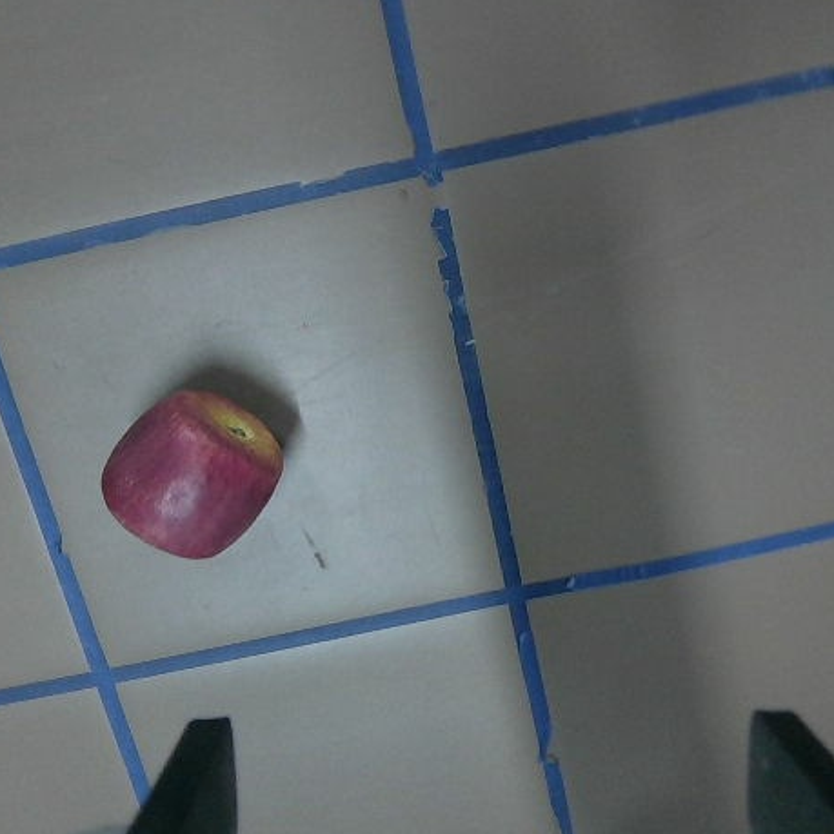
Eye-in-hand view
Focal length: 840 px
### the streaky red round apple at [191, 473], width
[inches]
2.9

